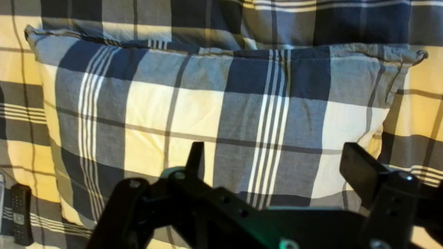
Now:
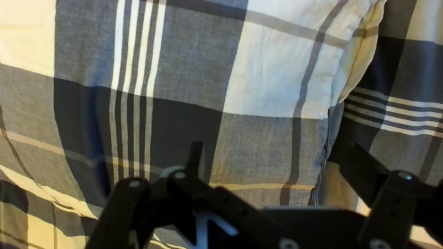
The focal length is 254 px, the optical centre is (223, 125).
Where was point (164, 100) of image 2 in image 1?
[278, 195]
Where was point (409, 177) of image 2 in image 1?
on the gripper
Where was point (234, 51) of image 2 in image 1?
[316, 168]
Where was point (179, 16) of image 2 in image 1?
[288, 154]
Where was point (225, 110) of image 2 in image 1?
[312, 197]
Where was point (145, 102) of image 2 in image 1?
[268, 197]
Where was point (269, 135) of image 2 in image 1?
[333, 204]
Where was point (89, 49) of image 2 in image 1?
[237, 174]
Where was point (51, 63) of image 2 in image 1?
[211, 181]
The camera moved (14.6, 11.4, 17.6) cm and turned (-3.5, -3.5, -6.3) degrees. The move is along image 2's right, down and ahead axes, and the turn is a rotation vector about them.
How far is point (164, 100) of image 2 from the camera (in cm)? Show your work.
In image 1: (278, 195)
Lens distortion: small
Corrected for the turn = (278, 195) rotated by (3.5, 3.5, 6.3) degrees = (286, 186)
Parallax in x = 286 − 164 = 122 px
Pixels from centre = 286 − 223 = 63 px
Depth = (focal length × move right − pixels from centre × move ahead) ÷ parallax = (254 × 14.6 − 63 × 17.6) ÷ 122 = (3708.4 − 1108.8) ÷ 122 = 2599.6 ÷ 122 = 21.3 cm
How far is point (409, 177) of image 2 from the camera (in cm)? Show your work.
In image 1: it moves with the camera, so can't triangulate
Depth ≈ 11.3 cm
